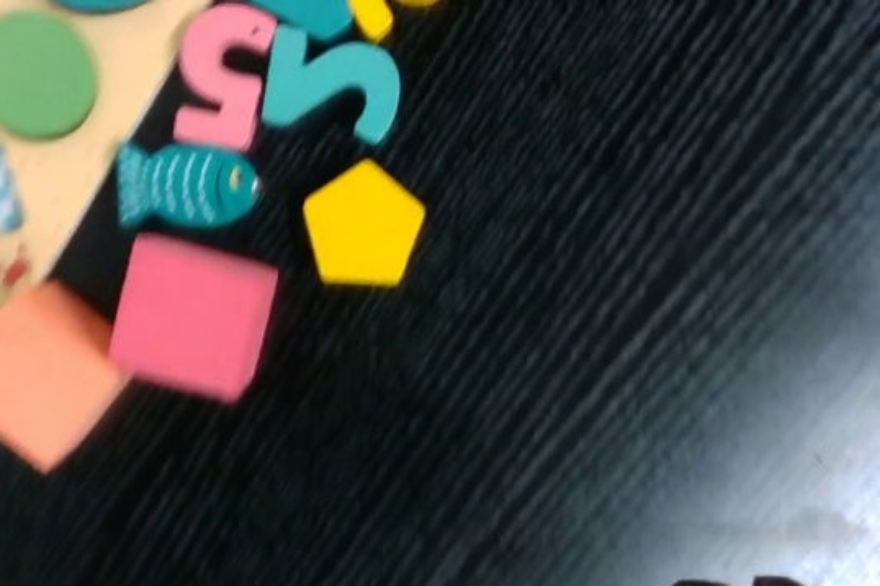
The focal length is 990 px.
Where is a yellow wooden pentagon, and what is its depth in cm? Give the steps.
Pixel: (363, 223)
Opposite edges: (360, 284), (366, 159)
Size in pixels = √((366 - 360)² + (284 - 159)²) = 125 px
Real size ≈ 3.4 cm
Distance = focal length · real size / size in pixels = 990 · 3.4 / 125 = 26.9 cm
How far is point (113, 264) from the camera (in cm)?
28.5
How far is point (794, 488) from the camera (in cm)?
28.2
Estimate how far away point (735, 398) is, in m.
0.279
